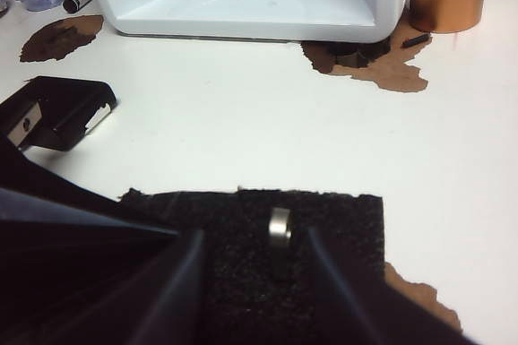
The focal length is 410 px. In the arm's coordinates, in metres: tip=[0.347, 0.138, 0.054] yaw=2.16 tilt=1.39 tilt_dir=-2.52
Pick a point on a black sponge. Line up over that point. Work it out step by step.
Black sponge: at (253, 264)
Where the gripper would land: (232, 333)
Offset right in the image ≈ 0.005 m
Offset up in the image ≈ 0.021 m
Image right, in the arm's axes = (cos(yaw), sin(yaw)) = (cos(2.16), sin(2.16)) = (-0.556, 0.831)
Image up, in the arm's axes = (-sin(yaw), cos(yaw)) = (-0.831, -0.556)
Move = offset right × image right + offset up × image up = 0.005 × (-0.556, 0.831) + 0.021 × (-0.831, -0.556) = (-0.020, -0.008) m
Goal = tip + move = (0.347, 0.138) + (-0.020, -0.008) = (0.327, 0.130) m
Length of the move = √((-0.020)² + (-0.008)²) = 0.022 m
Lined up already (within 0.02 m)? 0.022 ≥ 0.02, so no
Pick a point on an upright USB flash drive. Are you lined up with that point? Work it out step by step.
Upright USB flash drive: at (280, 227)
Where the gripper would land: (232, 333)
Offset right in the image ≈ 0.016 m
Offset up in the image ≈ 0.022 m
Image right, in the arm's axes = (cos(yaw), sin(yaw)) = (cos(2.16), sin(2.16)) = (-0.556, 0.831)
Image up, in the arm's axes = (-sin(yaw), cos(yaw)) = (-0.831, -0.556)
Move = offset right × image right + offset up × image up = 0.016 × (-0.556, 0.831) + 0.022 × (-0.831, -0.556) = (-0.027, 0.001) m
Goal = tip + move = (0.347, 0.138) + (-0.027, 0.001) = (0.320, 0.139) m
Length of the move = √((-0.027)² + 0.001²) = 0.027 m
Lined up (within 0.02 m)? 0.027 ≥ 0.02, so no
